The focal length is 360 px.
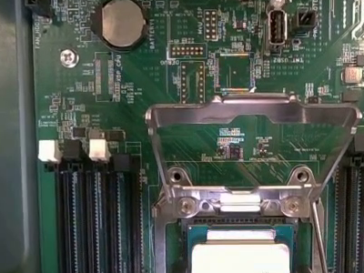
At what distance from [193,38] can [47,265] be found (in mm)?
120

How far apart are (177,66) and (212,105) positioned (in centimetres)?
6.6

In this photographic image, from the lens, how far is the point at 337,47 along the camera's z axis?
154 mm

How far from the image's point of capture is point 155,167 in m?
0.160

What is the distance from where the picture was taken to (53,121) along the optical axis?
164mm

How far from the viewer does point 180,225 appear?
15.5 cm

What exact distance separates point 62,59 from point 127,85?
3.1cm

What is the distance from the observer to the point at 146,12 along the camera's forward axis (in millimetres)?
161

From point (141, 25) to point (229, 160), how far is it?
68mm

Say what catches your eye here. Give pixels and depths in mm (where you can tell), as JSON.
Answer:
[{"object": "thin metal locking lever", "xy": [320, 251], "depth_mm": 145}, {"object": "cpu cover", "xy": [251, 114]}]

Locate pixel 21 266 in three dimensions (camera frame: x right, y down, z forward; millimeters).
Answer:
(-68, 55, 152)

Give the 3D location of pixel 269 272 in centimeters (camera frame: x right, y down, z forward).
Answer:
(3.8, 5.8, 14.7)

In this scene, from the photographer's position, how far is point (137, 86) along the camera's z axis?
0.530ft

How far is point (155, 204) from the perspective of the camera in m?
0.156

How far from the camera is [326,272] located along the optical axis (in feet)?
0.473
